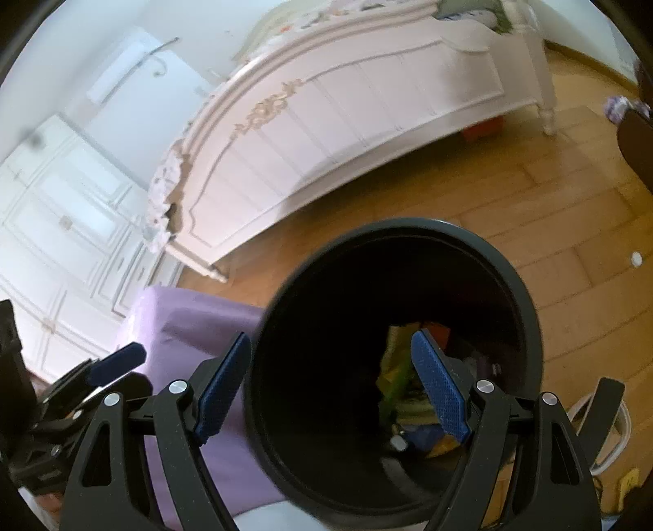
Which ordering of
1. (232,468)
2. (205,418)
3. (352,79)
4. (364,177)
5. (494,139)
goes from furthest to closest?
(364,177)
(494,139)
(352,79)
(232,468)
(205,418)

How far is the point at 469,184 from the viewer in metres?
0.754

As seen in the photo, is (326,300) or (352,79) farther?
(352,79)

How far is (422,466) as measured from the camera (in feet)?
0.936

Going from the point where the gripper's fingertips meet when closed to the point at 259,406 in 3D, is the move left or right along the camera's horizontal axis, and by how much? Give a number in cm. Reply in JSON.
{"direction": "left", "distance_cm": 7.3}

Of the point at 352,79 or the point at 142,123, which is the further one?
the point at 142,123

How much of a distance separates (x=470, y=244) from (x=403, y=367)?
0.278 metres

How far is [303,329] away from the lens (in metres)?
0.307

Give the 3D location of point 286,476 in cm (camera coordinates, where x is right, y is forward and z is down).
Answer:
(-3.7, 16.7, 18.1)

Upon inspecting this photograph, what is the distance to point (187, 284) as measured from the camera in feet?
6.581

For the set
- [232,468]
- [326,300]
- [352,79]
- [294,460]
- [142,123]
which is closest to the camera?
[232,468]

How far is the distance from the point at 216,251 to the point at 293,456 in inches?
51.24

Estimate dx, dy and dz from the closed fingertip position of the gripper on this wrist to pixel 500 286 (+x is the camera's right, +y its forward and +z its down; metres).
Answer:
(0.128, 0.027, -0.026)

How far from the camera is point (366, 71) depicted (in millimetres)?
583

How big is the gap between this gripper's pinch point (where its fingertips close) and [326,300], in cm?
17.9

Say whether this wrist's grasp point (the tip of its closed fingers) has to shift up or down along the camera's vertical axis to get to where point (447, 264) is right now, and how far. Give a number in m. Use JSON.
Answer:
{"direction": "up", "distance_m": 0.044}

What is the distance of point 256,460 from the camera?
0.614 ft

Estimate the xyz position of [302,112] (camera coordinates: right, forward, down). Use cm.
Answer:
(-8.4, 71.3, -52.8)

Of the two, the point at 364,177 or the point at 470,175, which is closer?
the point at 470,175

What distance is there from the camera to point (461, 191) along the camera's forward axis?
0.758 m

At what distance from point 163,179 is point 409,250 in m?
1.015

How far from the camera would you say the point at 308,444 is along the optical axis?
252 millimetres

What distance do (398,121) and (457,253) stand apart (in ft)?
2.378

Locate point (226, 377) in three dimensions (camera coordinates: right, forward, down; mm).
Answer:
(-40, 86, 41)

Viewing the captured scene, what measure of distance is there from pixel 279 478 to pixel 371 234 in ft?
0.838

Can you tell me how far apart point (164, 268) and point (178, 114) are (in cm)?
176.0

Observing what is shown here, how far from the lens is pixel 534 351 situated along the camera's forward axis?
0.110 m
